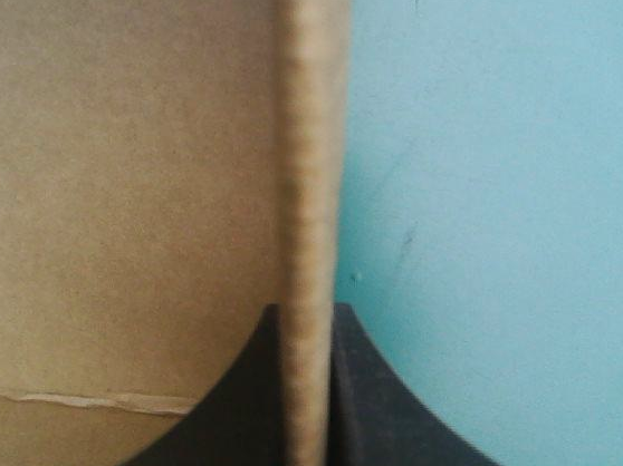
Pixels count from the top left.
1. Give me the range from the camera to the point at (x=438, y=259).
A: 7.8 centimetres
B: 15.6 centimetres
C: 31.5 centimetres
C: 31.5 centimetres
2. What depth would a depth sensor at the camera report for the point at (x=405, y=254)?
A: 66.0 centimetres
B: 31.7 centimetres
B: 31.7 centimetres
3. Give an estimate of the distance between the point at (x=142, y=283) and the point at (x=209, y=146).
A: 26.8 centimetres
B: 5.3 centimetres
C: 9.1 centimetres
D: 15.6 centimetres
B: 5.3 centimetres
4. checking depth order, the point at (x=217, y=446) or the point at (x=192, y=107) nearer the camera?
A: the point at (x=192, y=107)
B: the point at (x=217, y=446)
B: the point at (x=217, y=446)
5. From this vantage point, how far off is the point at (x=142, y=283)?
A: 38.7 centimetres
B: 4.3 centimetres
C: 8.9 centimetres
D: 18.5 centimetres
D: 18.5 centimetres
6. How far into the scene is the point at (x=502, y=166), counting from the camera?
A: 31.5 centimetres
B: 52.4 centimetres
A: 31.5 centimetres
